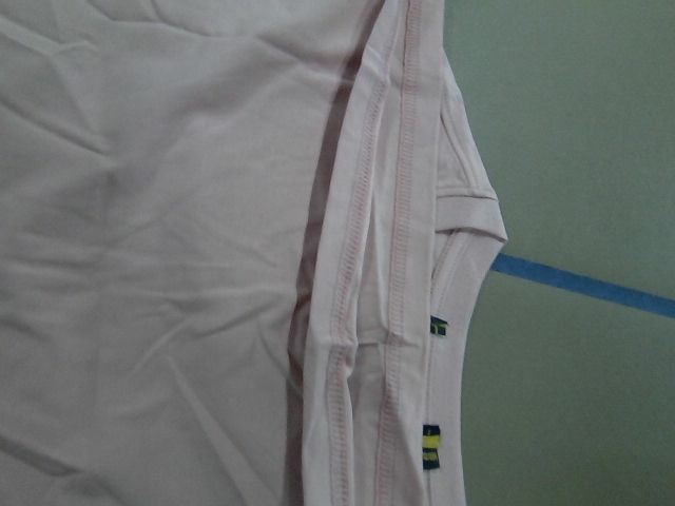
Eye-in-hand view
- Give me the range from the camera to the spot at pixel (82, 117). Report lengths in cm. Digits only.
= 20
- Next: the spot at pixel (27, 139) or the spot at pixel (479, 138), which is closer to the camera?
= spot at pixel (27, 139)
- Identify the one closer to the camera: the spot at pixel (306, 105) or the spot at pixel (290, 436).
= spot at pixel (290, 436)
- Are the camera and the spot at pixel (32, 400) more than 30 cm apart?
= No.
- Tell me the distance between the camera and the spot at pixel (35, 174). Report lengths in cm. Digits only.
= 19
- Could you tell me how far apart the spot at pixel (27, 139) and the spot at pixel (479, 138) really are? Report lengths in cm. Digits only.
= 21
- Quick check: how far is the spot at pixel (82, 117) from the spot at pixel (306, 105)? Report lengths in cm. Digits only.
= 10
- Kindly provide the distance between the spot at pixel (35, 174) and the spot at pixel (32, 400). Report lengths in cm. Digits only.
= 8
